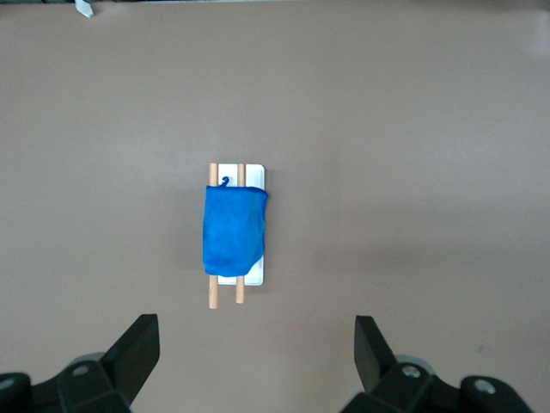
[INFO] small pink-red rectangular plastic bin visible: no
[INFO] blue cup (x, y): not in this picture
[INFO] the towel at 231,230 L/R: left
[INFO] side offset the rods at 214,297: 97 mm to the left
